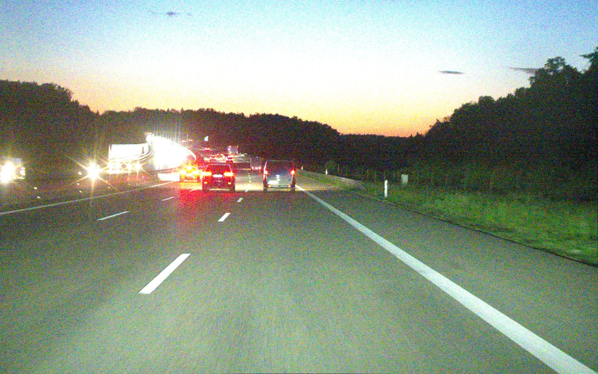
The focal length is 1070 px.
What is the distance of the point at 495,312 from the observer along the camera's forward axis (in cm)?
1194

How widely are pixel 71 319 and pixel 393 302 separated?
3850 millimetres

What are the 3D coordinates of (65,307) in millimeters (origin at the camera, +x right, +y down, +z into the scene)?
(-2566, 1361, 11814)

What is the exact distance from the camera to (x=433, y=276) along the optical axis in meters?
16.0

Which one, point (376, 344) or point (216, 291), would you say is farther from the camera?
point (216, 291)

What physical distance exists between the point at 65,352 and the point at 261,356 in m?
1.64

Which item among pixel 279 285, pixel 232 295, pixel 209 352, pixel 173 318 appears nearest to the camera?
pixel 209 352

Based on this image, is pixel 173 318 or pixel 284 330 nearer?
pixel 284 330

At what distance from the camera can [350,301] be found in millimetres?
12685

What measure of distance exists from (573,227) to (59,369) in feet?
70.0

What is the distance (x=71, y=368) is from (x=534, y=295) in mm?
7247

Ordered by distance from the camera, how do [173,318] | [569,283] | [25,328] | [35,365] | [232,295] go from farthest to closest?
[569,283]
[232,295]
[173,318]
[25,328]
[35,365]

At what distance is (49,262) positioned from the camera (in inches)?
682

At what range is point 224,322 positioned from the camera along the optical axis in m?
10.8

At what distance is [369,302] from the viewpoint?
495 inches

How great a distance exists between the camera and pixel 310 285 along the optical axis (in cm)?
1435

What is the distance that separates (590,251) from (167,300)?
11961mm

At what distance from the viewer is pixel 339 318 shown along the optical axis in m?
11.3

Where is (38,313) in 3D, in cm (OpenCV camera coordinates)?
(-275, 137, 1133)

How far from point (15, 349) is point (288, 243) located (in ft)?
44.8

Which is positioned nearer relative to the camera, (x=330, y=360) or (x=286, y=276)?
(x=330, y=360)

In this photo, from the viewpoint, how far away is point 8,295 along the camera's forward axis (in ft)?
42.0

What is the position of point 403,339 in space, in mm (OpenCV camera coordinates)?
(975, 1432, 9817)
